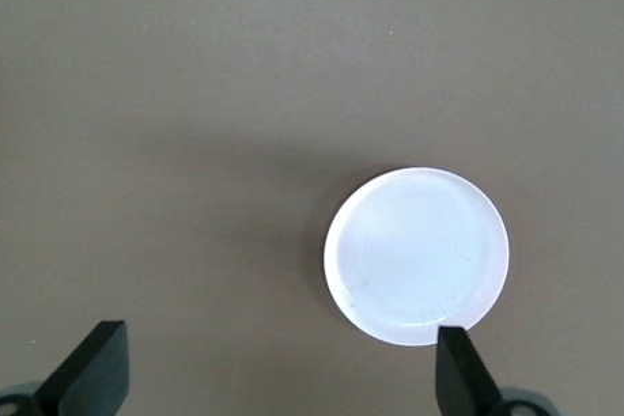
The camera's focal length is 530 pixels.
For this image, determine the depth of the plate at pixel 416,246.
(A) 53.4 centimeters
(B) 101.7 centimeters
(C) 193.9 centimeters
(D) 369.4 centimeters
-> A
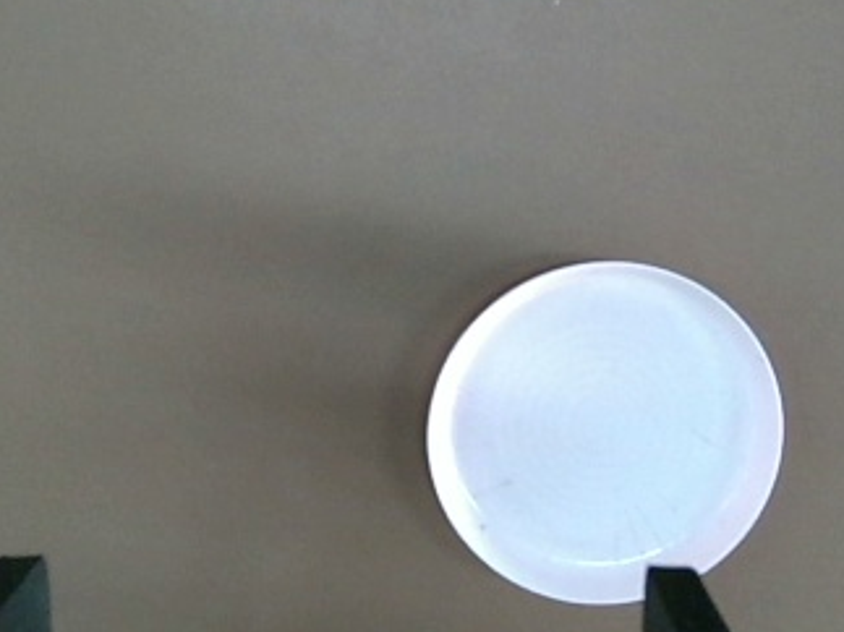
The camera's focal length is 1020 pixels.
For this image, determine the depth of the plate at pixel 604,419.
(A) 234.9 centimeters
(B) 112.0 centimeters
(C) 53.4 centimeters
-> C
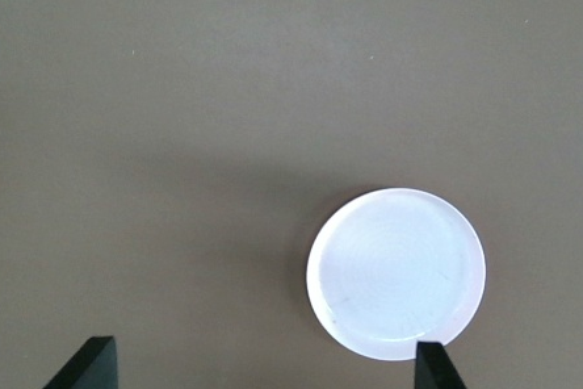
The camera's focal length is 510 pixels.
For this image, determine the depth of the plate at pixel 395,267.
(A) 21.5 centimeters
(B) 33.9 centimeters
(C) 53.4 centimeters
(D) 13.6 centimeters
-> C
